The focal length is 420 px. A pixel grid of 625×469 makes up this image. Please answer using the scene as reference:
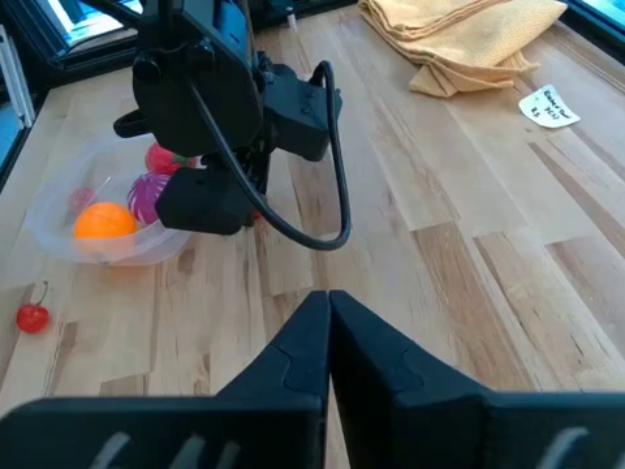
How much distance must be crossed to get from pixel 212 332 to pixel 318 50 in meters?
0.442

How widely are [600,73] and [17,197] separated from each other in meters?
0.668

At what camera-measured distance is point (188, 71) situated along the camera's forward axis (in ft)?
0.674

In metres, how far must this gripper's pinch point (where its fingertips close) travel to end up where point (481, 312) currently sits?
0.230

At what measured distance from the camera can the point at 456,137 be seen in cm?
43.2

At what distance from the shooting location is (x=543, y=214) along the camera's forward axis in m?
0.353

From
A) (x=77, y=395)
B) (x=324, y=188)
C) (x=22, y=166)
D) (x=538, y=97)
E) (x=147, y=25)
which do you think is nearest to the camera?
(x=147, y=25)

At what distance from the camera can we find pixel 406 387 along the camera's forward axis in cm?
6.1

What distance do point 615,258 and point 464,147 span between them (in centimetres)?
16.2

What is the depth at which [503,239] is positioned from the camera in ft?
1.126

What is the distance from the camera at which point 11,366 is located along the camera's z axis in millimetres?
335

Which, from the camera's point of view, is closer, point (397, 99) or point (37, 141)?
point (397, 99)

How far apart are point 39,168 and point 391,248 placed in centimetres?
45.1

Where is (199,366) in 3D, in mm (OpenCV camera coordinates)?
(-84, 98, 311)

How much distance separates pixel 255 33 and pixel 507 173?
472mm

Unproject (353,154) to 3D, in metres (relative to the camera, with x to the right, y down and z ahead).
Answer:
(0.042, -0.082, 0.440)

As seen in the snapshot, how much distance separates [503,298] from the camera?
0.310m

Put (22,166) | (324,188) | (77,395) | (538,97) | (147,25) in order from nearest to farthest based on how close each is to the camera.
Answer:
(147,25) → (77,395) → (324,188) → (538,97) → (22,166)

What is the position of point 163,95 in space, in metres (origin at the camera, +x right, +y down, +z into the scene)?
(-0.077, -0.071, 0.214)

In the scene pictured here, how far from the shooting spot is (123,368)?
0.319m

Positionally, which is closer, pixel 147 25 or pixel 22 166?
pixel 147 25

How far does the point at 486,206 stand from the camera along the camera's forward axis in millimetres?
368

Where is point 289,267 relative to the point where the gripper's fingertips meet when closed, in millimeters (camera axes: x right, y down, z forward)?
(-24, 9, 249)

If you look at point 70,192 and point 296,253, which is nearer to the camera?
point 296,253

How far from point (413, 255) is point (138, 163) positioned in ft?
1.090

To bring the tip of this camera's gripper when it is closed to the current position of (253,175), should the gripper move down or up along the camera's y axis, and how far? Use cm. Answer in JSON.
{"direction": "up", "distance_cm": 5.9}

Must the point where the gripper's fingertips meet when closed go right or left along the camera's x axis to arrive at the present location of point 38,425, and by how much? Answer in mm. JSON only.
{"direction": "left", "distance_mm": 28}
